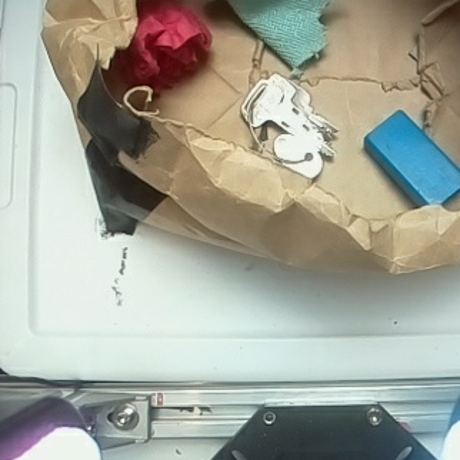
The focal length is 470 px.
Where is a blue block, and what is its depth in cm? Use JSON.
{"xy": [402, 149], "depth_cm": 27.9}
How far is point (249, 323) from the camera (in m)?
0.290
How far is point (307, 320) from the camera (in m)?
0.289
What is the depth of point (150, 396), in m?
0.288
